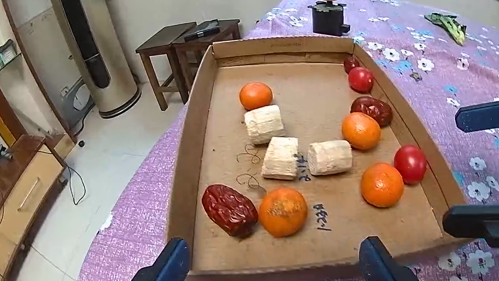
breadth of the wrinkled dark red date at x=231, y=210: 0.026 m
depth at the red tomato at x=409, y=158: 0.197 m
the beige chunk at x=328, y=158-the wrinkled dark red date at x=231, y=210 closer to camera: The wrinkled dark red date
